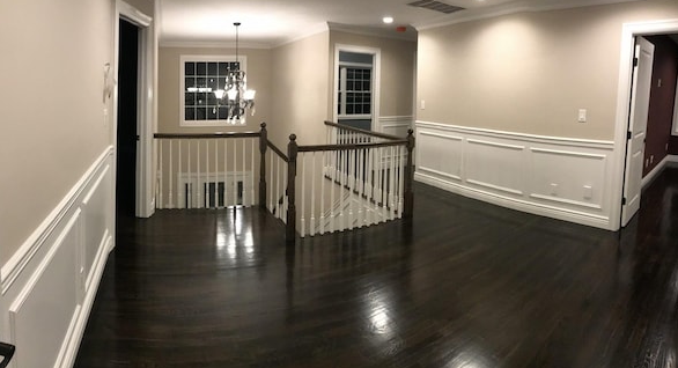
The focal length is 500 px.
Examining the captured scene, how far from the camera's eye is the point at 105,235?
394cm

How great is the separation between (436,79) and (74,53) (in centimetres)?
565

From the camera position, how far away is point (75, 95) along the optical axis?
2.67 metres

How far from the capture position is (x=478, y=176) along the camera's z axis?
680cm

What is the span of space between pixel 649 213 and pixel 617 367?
4.34 meters

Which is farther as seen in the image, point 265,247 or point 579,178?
point 579,178

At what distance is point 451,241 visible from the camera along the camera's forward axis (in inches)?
193

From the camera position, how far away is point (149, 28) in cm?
530

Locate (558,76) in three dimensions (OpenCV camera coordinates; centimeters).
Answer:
(249, -121, 573)

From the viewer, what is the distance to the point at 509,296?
360 cm

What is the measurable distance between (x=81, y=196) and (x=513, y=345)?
2622 millimetres

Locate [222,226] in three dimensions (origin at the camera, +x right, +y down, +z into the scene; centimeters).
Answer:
(-121, 44, 520)

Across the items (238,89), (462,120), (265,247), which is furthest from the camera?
(238,89)

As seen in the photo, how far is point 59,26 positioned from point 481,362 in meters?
2.66

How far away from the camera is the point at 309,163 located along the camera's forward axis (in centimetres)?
864

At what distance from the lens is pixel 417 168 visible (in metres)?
8.05

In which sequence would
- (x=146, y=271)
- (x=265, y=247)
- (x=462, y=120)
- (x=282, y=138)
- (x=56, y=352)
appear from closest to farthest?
(x=56, y=352) → (x=146, y=271) → (x=265, y=247) → (x=462, y=120) → (x=282, y=138)

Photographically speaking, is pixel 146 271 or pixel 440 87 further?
pixel 440 87

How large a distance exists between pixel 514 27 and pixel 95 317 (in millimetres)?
5483

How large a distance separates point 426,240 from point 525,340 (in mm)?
2008

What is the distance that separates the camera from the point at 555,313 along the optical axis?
3354 millimetres

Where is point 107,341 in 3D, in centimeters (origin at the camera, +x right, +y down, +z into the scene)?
(-130, 88, 278)

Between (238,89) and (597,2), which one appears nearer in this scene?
(597,2)
